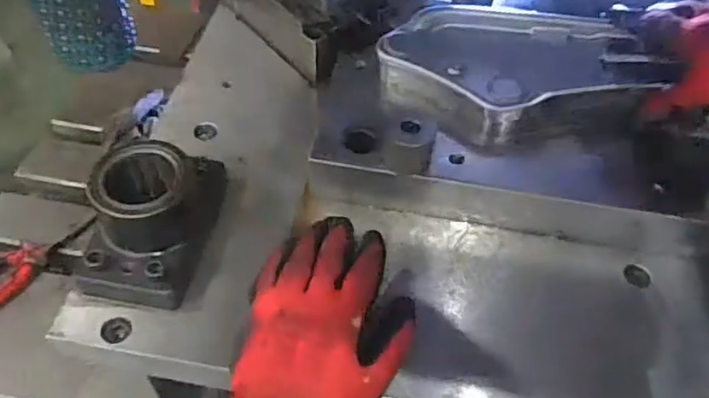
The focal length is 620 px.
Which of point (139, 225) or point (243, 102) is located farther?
point (243, 102)

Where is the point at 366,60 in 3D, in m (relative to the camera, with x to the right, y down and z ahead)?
(0.010, -0.125, 0.559)

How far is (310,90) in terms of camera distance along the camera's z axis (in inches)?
24.15

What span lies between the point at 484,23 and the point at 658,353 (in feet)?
1.017

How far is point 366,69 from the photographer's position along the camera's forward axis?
0.557 metres

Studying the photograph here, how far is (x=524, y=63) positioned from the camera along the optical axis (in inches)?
21.26

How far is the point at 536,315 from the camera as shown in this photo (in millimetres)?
508

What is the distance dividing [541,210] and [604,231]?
0.052 m

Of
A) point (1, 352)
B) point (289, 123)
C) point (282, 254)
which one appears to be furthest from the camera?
point (1, 352)

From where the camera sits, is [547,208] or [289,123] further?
[289,123]

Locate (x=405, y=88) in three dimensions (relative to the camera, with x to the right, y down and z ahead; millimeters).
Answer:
(43, -93, 520)

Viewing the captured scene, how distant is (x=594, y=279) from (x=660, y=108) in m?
0.148

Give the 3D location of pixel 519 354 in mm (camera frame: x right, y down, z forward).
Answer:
(133, 126, 501)

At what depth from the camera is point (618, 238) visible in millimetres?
497

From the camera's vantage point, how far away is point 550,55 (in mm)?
544

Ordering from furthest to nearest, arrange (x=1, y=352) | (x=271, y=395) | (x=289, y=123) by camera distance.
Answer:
1. (x=1, y=352)
2. (x=289, y=123)
3. (x=271, y=395)

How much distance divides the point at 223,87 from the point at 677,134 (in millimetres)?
415

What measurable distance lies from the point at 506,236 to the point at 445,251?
52 mm

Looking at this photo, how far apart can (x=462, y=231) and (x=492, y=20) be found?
19.5cm

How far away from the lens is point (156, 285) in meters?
0.446

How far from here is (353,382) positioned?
0.394m

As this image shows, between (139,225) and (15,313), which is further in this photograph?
(15,313)

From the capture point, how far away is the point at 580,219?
50.3 centimetres
